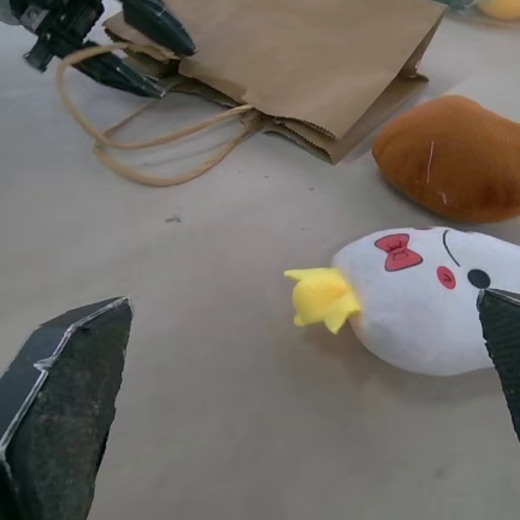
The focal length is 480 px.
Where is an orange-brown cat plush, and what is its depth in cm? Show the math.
Position in the image: (474, 165)
Opposite edges: (441, 215), (487, 110)
Apparent size = √((487 - 441)² + (215 - 110)²) = 115 px
Actual size ≈ 5.9 cm
Depth = focal length · actual size / apparent size = 480 · 5.9 / 115 = 24.6 cm
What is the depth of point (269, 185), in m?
0.290
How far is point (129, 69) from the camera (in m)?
0.318
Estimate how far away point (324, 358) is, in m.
0.210
